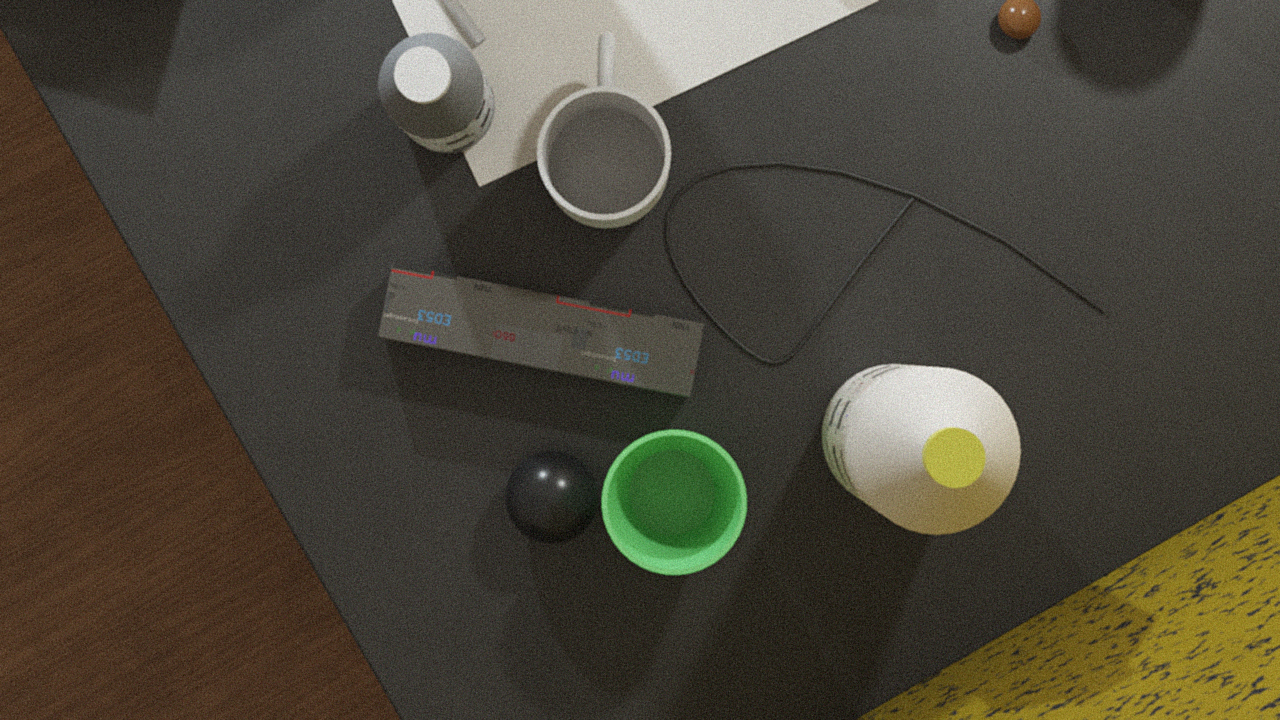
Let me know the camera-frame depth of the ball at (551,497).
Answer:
1.5 meters
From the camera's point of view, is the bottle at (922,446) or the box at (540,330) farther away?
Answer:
the box
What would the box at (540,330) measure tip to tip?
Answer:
0.2 meters
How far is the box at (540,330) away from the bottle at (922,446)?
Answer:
0.3 meters
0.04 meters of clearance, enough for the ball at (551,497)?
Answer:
nope
